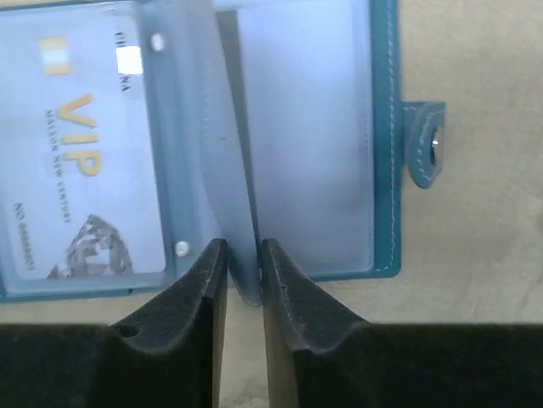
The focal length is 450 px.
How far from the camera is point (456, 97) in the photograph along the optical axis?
0.155 meters

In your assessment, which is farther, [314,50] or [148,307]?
[314,50]

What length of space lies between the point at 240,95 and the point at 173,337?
0.323 feet

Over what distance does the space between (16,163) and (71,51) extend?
0.145ft

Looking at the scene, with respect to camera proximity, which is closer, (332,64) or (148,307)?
(148,307)

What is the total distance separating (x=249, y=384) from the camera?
17.9cm

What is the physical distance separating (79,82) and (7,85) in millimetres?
25

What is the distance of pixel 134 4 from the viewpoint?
0.464ft

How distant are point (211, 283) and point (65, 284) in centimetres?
9.0

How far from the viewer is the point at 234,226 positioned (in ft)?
0.503

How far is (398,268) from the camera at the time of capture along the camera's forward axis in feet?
0.551

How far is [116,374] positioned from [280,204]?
11.8 cm

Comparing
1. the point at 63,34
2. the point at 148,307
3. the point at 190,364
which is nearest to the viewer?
the point at 190,364

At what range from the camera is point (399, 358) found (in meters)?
0.033

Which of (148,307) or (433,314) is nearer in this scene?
(148,307)

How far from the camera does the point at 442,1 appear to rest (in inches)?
5.82

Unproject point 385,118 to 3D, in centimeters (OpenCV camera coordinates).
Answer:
(3.9, -2.9, 15.4)

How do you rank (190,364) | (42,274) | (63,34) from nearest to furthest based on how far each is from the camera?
1. (190,364)
2. (63,34)
3. (42,274)

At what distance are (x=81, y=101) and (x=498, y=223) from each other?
0.153 meters

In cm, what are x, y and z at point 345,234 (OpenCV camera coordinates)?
(2.6, 1.1, 16.2)

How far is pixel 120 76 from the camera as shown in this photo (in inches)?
5.69

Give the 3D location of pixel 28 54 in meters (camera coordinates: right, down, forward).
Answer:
(-0.080, -0.049, 0.142)

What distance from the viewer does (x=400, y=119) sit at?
0.155m
